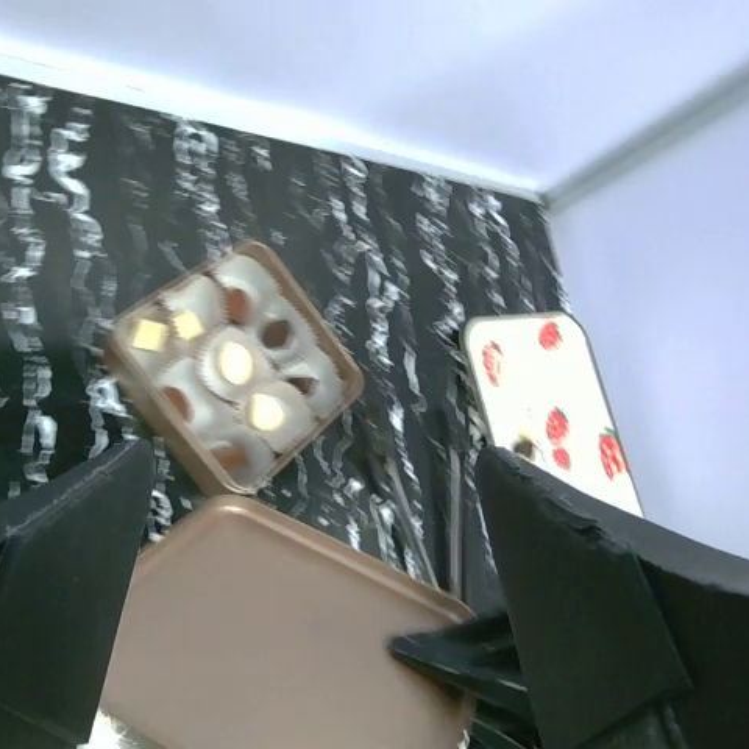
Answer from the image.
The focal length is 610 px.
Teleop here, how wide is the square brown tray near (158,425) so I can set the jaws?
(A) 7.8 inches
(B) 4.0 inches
A
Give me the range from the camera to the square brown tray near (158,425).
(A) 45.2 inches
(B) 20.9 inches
B
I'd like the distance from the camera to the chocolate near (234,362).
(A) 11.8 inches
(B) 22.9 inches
B
